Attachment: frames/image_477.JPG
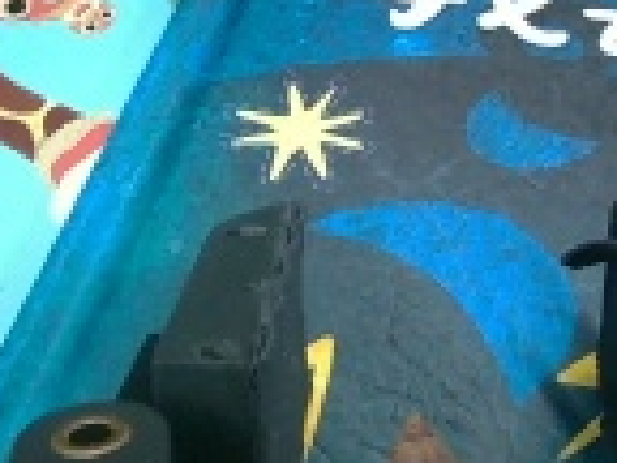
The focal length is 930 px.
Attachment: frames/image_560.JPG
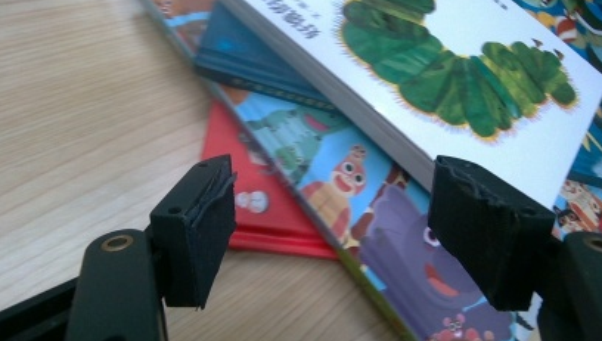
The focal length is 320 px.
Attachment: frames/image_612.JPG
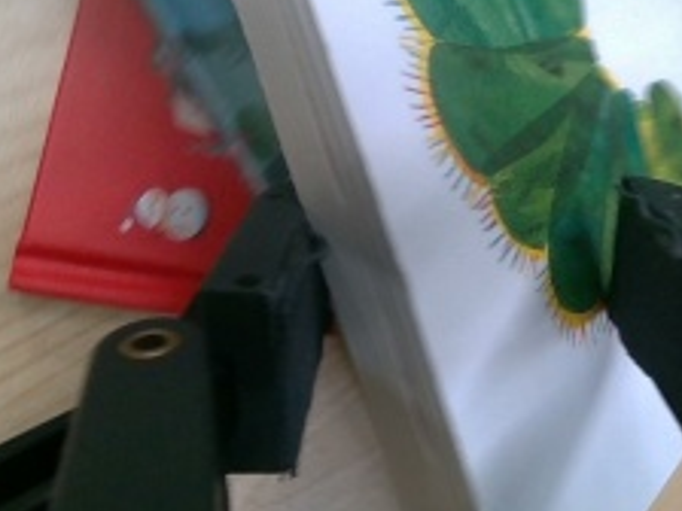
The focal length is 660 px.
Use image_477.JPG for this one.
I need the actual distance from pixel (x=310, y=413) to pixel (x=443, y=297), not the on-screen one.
2.2 centimetres
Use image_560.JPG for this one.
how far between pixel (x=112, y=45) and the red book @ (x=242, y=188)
10.2 centimetres
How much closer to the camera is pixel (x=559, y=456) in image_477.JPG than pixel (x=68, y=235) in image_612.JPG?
2.6 centimetres
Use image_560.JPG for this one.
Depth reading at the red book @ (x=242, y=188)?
13.9 centimetres
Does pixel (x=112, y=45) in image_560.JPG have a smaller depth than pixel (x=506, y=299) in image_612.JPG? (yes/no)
no
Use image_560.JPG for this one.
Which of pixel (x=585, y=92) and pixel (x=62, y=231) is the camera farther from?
pixel (x=585, y=92)
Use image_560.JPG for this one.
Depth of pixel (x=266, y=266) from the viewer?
14.0 centimetres
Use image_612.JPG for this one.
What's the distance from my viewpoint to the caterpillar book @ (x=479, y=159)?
8.9 centimetres
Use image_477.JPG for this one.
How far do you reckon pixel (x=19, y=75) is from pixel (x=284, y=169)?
5.1 centimetres
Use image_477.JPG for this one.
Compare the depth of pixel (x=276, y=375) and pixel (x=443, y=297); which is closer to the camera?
pixel (x=276, y=375)
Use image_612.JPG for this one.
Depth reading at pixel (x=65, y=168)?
12.8 centimetres
